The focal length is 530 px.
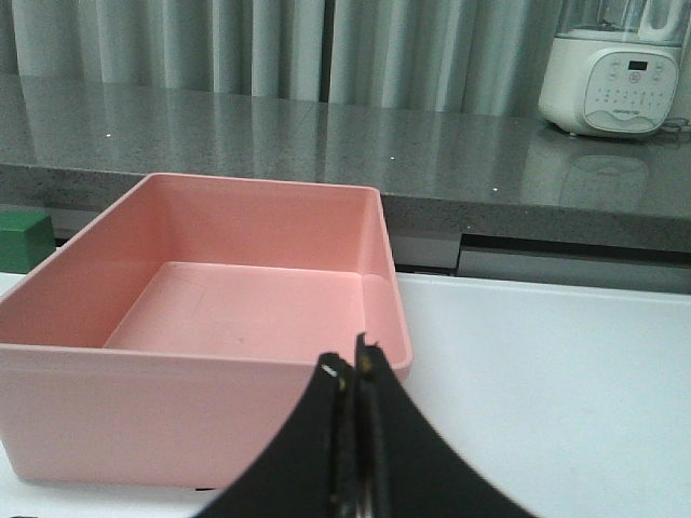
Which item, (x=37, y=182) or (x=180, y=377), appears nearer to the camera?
(x=180, y=377)

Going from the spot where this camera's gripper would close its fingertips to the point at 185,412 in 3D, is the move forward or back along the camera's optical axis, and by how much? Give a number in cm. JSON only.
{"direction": "forward", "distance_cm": 17.3}

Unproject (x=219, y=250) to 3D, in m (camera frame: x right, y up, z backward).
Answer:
(-0.133, -0.005, -0.578)

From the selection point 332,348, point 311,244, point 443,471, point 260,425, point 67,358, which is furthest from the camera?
point 311,244

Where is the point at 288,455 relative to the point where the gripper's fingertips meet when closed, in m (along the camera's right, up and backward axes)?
(-0.010, 0.003, 0.042)

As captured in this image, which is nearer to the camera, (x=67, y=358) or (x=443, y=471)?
(x=443, y=471)

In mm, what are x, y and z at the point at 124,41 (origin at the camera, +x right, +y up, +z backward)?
(-465, 438, -1146)

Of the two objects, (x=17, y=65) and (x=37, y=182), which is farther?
(x=17, y=65)

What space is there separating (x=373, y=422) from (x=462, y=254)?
0.530 m

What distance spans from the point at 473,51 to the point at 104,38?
784mm

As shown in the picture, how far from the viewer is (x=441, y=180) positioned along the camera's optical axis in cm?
63.6

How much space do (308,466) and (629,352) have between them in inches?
19.67

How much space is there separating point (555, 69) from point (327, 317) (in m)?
0.706

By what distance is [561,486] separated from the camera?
34.0cm

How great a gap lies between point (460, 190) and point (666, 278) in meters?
0.248

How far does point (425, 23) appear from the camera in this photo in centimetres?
113.0

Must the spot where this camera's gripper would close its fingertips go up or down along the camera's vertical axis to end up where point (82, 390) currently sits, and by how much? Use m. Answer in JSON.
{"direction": "down", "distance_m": 0.044}

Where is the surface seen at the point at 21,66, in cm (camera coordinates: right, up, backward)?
(-69.9, 39.2, -116.6)

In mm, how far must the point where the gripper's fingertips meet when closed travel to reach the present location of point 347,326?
377

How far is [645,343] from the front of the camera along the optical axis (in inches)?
19.85

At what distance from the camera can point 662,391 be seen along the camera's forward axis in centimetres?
43.9

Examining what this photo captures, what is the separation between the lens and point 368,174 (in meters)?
0.641

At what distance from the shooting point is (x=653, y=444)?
38.2cm

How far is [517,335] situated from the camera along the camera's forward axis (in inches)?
19.77

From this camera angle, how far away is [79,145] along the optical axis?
665mm

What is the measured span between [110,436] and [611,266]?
0.527 meters

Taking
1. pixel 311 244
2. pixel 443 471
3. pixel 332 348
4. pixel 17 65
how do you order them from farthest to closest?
1. pixel 17 65
2. pixel 311 244
3. pixel 332 348
4. pixel 443 471
